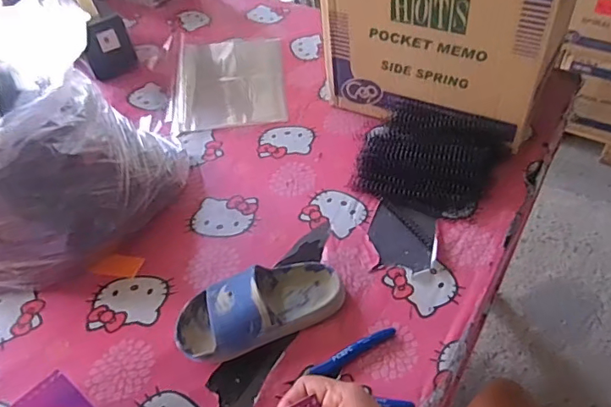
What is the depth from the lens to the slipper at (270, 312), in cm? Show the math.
Edges: (175, 341), (338, 273)
Real size parallel to the image plane ≈ 18.5 cm
Size in the image = √((338 − 175)² + (341 − 273)²) = 177 px
Focal length ≈ 490 px
Distance = focal length × real size / size in the image = 490 × 18.5 / 177 = 51.2 cm
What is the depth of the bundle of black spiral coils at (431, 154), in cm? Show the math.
Edges: (364, 137), (492, 178)
Real size parallel to the image plane ≈ 17.9 cm
Size in the image = √((492 − 364)² + (178 − 137)²) = 134 px
Distance = focal length × real size / size in the image = 490 × 17.9 / 134 = 65.5 cm
